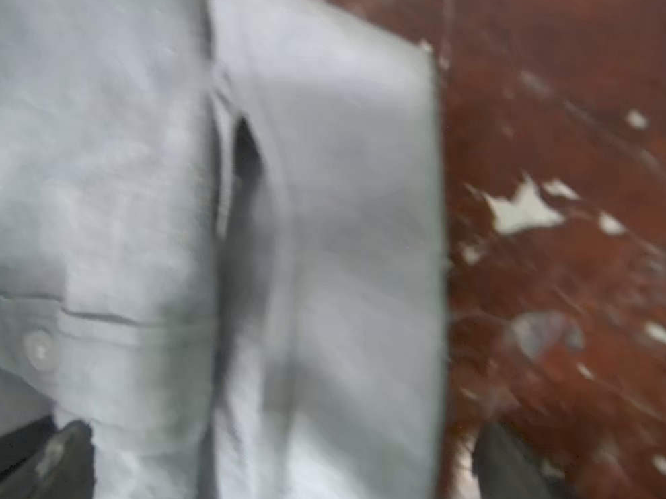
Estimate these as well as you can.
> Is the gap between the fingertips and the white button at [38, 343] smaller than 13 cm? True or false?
true
